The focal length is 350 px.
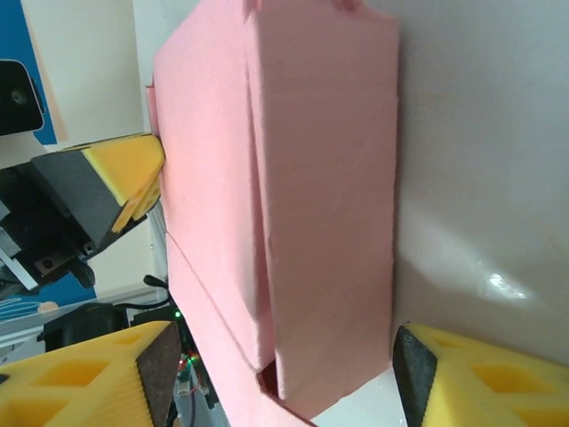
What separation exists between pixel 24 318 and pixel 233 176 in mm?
692

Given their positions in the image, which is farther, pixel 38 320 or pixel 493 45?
pixel 38 320

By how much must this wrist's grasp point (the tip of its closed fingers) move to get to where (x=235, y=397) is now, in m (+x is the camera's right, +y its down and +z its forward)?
(-0.018, 0.030, 0.026)

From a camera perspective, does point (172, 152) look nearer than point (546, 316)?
No

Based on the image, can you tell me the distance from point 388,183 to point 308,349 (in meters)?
0.047

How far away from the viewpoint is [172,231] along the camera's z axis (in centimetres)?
19.8

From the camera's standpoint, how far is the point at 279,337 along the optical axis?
84 millimetres

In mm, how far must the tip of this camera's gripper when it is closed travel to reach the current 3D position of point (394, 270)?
37

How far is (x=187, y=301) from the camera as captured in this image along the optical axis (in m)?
0.184

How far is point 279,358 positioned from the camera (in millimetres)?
86

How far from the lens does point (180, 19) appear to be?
260 mm

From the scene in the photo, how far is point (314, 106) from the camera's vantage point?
0.245ft

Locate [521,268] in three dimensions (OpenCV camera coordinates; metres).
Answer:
(0.048, 0.011, 0.070)

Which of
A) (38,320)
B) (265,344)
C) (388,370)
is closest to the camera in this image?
(265,344)

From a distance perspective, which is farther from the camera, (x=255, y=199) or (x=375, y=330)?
(x=375, y=330)

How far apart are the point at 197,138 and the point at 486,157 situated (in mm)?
85

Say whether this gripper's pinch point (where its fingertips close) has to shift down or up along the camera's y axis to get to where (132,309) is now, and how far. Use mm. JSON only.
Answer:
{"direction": "down", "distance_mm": 87}

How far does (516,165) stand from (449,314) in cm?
4.1

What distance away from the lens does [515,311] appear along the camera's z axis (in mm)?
73

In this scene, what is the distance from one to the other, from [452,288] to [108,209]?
175mm

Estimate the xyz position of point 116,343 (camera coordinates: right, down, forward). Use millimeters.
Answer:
(-36, 28, 76)

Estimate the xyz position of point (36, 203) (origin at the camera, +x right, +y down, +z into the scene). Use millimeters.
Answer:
(-143, -6, 201)

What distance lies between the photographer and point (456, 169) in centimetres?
7.9

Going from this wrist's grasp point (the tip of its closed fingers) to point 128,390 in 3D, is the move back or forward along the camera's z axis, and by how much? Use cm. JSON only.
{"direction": "back", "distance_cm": 2.9}

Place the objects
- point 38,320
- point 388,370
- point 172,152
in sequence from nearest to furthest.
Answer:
point 388,370
point 172,152
point 38,320

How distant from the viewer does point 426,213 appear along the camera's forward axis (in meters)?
0.089

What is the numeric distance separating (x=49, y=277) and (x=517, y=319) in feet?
0.752
